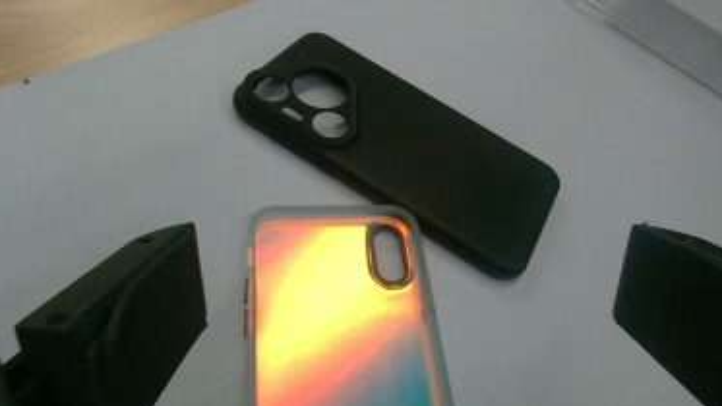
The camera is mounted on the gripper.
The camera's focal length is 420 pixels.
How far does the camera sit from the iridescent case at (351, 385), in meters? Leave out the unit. 0.161
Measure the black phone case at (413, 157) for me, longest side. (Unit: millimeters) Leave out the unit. 162
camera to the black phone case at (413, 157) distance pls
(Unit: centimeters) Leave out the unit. 20.9
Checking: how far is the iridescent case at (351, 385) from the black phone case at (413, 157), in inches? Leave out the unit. 4.4
